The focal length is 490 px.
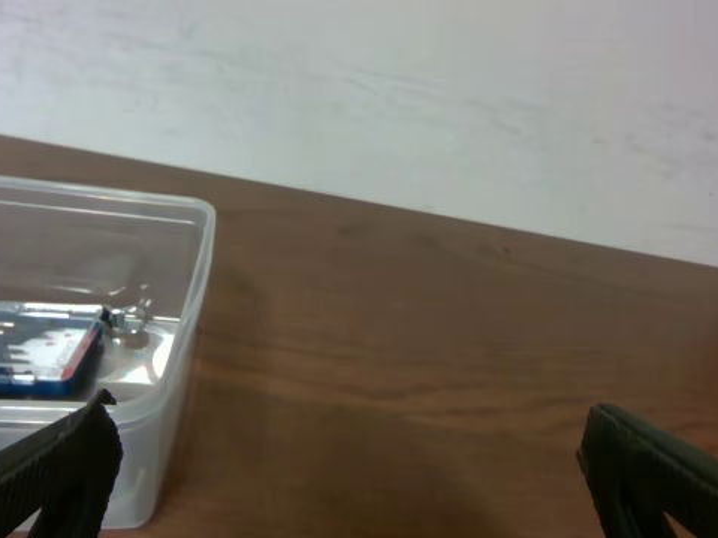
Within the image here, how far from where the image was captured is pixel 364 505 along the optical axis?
0.268 metres

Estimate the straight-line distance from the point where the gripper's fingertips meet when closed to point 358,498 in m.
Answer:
0.199

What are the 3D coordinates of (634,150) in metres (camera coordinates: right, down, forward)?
(0.322, -0.139, 0.571)

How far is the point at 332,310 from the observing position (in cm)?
41.6

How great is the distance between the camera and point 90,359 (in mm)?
307

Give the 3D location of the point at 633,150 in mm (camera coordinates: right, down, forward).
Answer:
(320, -139, 571)

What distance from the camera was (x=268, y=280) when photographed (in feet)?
1.427

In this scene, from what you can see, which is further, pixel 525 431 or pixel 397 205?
pixel 397 205

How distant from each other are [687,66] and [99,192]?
1.930 feet

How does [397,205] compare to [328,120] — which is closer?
[328,120]

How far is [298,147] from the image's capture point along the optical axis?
1.877 feet

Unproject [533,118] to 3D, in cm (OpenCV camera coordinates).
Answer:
(19.7, -17.0, 55.3)

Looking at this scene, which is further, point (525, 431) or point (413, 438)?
point (525, 431)

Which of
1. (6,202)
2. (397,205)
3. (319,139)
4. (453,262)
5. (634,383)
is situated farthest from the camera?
(397,205)

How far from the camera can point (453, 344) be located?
408mm

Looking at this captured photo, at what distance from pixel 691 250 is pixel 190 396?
0.644 meters

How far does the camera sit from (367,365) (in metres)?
0.365

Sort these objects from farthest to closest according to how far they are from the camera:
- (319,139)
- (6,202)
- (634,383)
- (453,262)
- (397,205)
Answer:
(397,205) > (319,139) > (453,262) > (634,383) > (6,202)

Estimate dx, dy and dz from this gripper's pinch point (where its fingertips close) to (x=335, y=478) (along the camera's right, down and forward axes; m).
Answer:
(-0.011, 0.087, 0.184)

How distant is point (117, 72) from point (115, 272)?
301mm

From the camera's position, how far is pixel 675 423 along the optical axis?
37.6 centimetres

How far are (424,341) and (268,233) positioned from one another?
0.665 ft

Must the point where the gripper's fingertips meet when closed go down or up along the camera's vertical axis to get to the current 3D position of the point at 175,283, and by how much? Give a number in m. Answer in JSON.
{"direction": "up", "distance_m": 0.024}

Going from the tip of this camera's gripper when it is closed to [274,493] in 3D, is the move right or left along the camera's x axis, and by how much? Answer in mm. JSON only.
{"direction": "left", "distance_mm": 43}

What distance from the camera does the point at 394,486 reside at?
282mm

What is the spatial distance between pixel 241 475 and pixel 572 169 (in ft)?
1.661

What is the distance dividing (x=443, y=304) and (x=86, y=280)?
0.301m
